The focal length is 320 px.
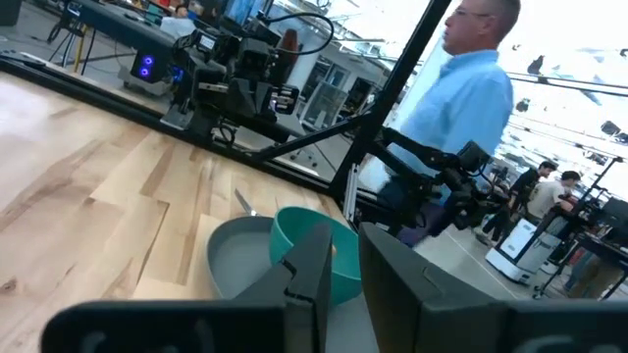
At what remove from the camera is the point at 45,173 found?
0.370 metres

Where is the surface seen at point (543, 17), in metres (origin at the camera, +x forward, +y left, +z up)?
(3.859, -2.780, 1.997)

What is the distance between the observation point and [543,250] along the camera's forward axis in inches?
128.15

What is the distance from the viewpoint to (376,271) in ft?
0.271

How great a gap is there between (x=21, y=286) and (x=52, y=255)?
39mm

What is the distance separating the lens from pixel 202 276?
13.16 inches

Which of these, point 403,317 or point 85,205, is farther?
point 85,205

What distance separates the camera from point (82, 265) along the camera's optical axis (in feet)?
0.924

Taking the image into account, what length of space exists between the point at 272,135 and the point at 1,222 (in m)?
0.623

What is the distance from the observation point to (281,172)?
74.0 centimetres

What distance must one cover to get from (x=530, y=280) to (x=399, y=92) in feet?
11.755

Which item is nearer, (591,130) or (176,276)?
(176,276)

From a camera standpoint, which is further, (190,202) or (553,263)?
(553,263)

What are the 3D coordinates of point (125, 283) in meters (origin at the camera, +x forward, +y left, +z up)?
(0.281, 0.171, -0.093)

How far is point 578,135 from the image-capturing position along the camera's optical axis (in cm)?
373.8

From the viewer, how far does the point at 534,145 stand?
404.2 centimetres

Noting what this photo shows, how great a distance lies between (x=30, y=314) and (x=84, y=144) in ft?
1.053
